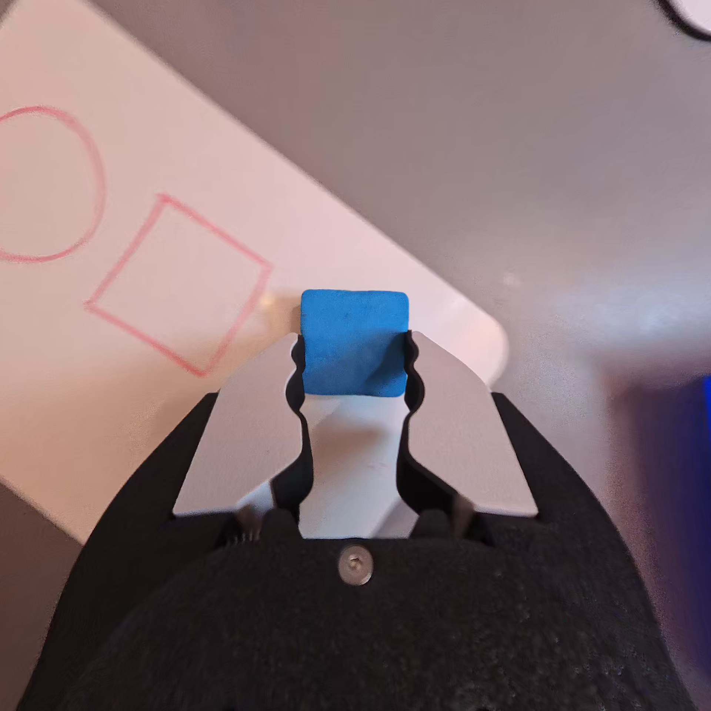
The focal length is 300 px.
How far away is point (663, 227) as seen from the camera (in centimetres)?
15.5

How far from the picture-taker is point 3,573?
168mm

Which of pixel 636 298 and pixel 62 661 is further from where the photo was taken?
pixel 636 298

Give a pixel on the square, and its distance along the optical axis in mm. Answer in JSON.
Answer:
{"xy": [179, 284], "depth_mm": 161}

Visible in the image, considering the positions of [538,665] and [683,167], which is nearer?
[538,665]

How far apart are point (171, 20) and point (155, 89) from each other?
0.036m

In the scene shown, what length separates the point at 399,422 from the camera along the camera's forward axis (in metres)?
0.160

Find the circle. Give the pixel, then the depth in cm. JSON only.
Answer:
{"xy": [42, 184], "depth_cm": 16.1}

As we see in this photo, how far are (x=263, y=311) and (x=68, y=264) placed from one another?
0.109 metres

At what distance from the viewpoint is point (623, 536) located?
16.0cm

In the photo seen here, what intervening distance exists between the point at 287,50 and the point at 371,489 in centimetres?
23.7

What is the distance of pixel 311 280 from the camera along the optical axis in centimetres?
15.9

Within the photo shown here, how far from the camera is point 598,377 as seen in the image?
0.517 feet

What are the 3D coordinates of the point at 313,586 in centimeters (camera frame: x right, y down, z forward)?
(-0.7, 3.6, 4.7)

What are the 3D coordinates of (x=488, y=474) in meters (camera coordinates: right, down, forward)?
(0.030, 0.027, 0.068)

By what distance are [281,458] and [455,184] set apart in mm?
159

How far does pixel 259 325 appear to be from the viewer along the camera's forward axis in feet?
0.527

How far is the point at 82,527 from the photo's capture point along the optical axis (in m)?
0.166

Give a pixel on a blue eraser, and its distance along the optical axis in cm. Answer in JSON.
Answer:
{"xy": [353, 338], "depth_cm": 13.4}

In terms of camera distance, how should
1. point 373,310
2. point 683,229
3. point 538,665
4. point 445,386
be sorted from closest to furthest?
1. point 538,665
2. point 445,386
3. point 373,310
4. point 683,229
